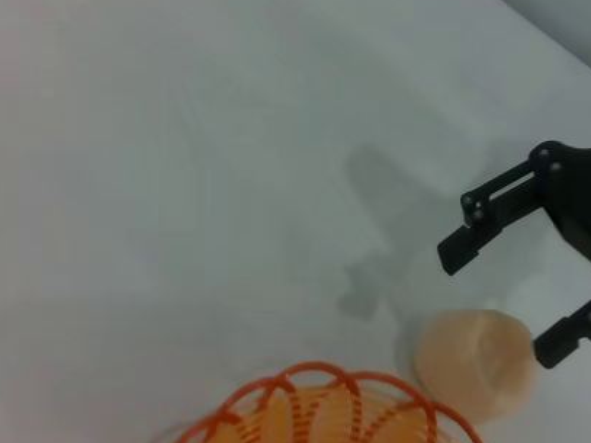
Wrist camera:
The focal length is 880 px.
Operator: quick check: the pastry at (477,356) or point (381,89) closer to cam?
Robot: pastry at (477,356)
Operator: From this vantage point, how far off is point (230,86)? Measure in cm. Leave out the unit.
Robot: 55.8
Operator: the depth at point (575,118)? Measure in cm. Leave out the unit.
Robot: 76.2
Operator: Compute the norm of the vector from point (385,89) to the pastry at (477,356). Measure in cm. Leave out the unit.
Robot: 26.7
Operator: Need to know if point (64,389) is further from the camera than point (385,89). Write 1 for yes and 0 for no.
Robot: 0
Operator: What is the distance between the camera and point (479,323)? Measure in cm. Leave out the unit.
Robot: 45.1
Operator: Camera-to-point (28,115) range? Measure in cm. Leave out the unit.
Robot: 45.6
